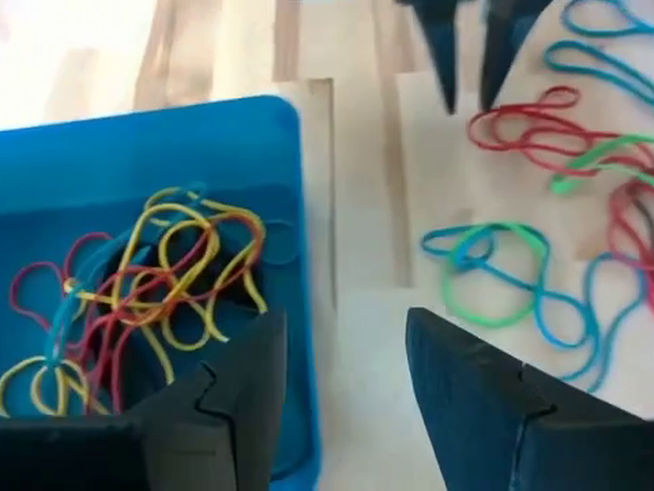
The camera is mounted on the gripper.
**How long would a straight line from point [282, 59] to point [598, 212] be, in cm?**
23.0 centimetres

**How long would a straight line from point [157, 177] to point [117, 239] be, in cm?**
4.3 centimetres

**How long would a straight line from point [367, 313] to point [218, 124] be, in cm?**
12.9 centimetres

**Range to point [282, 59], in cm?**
32.2 centimetres

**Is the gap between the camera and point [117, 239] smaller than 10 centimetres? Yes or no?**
no

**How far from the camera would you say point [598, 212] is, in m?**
0.257 metres

